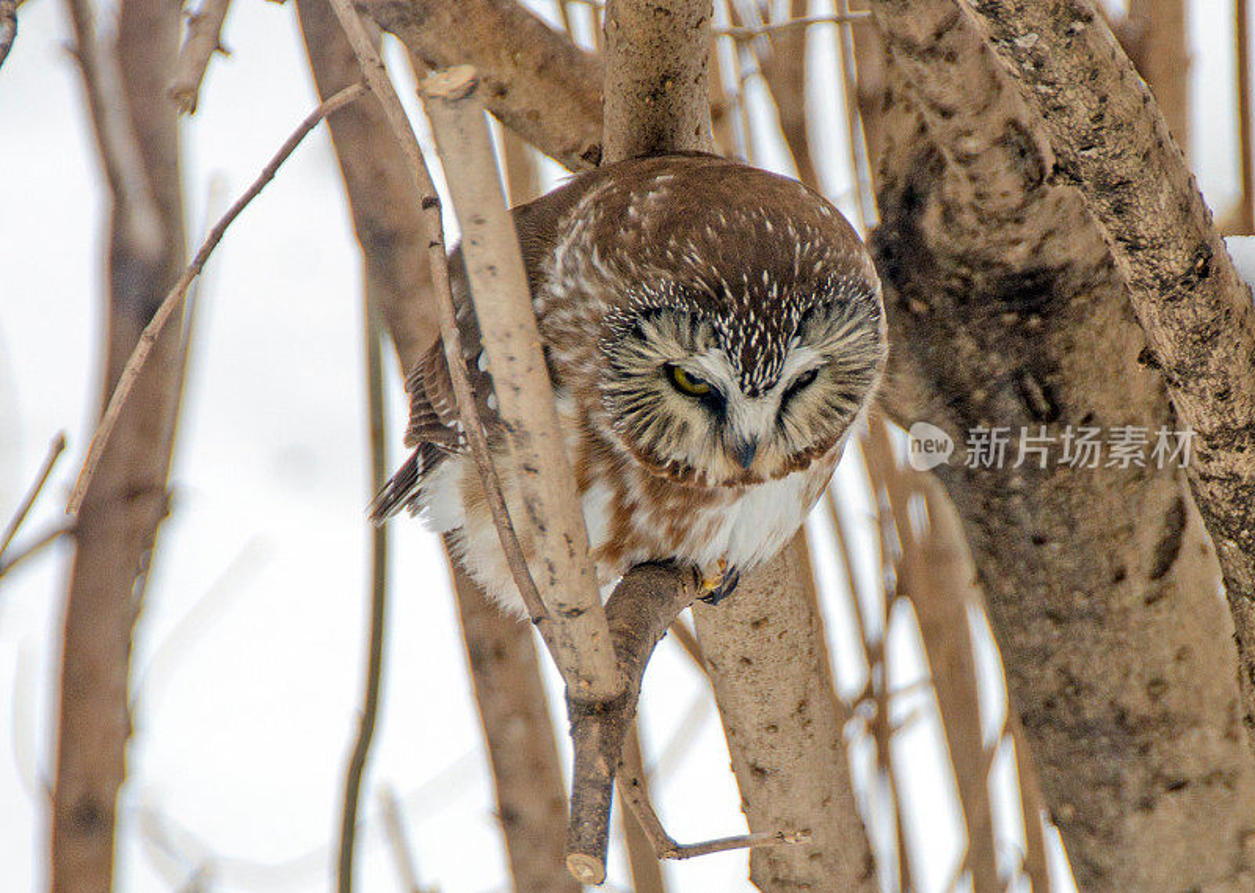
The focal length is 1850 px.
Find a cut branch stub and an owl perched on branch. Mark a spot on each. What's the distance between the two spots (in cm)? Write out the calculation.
Cut branch stub: at (521, 391), depth: about 36.9 cm
Owl perched on branch: at (669, 368), depth: about 50.8 cm
Gap across the image: about 3.4 cm
Depth gap = 50.8 - 36.9 = 13.9 cm
Total distance = sqrt(gap across the image^2 + depth gap^2) = sqrt(3.4^2 + 13.9^2) = 14.3 cm
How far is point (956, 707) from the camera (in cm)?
59.1
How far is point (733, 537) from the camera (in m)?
0.541
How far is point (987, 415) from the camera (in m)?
0.544
